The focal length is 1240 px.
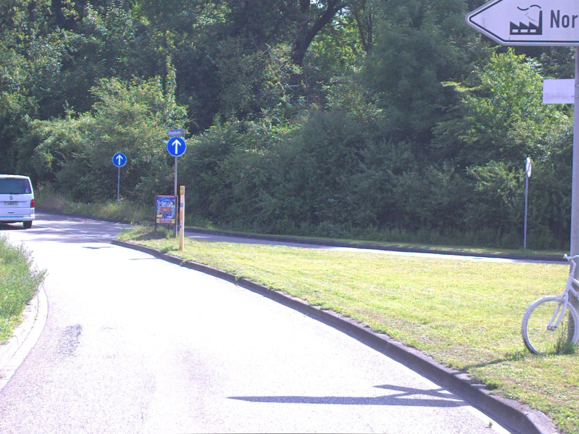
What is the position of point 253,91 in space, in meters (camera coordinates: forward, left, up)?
(63.17, 1.81, 6.35)

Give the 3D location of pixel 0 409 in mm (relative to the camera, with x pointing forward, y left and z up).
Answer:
(9776, 2279, -1511)

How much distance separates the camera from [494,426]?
9.59 metres

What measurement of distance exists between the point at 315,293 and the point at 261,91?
136 ft

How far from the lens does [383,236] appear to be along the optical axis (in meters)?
43.5

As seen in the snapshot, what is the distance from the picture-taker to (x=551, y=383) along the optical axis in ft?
35.5

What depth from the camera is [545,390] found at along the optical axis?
33.9ft

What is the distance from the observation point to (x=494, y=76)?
46.3 meters

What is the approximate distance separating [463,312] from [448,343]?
459 centimetres

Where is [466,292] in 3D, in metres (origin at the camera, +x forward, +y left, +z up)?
(23.29, -3.32, -1.40)

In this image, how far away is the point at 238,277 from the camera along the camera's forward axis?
25.7m

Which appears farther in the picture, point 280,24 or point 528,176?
point 280,24

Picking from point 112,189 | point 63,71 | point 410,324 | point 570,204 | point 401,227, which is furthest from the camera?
point 63,71

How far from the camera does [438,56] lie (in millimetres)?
46811

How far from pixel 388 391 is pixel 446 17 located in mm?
36161

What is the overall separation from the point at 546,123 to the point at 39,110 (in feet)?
97.8

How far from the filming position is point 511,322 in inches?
666

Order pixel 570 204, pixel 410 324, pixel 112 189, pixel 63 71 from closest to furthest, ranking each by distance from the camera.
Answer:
pixel 410 324
pixel 570 204
pixel 112 189
pixel 63 71

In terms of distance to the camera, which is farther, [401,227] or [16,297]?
[401,227]

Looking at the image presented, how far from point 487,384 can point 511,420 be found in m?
1.42

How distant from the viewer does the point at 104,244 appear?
38.4 meters

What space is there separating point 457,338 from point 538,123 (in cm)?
3072

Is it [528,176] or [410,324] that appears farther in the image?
[528,176]
